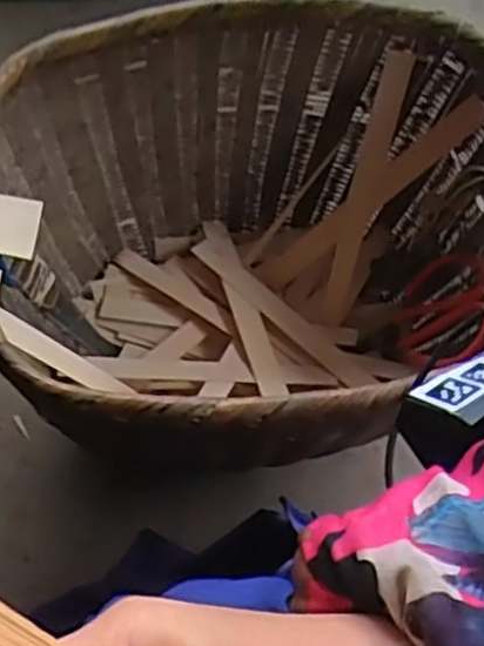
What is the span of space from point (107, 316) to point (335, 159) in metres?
0.248

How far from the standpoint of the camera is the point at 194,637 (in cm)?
19.1

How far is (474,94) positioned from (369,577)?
0.511m

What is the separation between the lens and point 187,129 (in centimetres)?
73.1

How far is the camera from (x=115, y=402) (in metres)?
0.495

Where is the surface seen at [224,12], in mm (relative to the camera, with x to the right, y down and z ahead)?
(-13, -213, 616)

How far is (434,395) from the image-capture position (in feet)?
1.017

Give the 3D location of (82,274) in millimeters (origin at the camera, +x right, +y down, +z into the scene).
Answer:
(-151, -44, 792)

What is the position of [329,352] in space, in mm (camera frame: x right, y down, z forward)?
(76, 27, 727)

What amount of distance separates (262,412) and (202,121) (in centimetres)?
31.9

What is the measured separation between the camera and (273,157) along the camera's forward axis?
764mm

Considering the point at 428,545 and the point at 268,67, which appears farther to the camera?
the point at 268,67

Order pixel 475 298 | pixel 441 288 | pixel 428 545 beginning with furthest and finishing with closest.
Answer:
pixel 441 288
pixel 475 298
pixel 428 545

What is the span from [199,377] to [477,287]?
238 mm

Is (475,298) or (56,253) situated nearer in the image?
(475,298)

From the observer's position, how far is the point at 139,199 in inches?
30.46

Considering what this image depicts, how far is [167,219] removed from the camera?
0.797 meters

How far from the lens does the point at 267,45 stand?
656 mm

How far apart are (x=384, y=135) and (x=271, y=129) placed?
9.5cm

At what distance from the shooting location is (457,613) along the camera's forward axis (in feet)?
0.621

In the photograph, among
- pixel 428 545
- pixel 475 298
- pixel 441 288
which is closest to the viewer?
pixel 428 545

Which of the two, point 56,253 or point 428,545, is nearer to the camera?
point 428,545

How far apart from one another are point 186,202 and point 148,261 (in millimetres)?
64
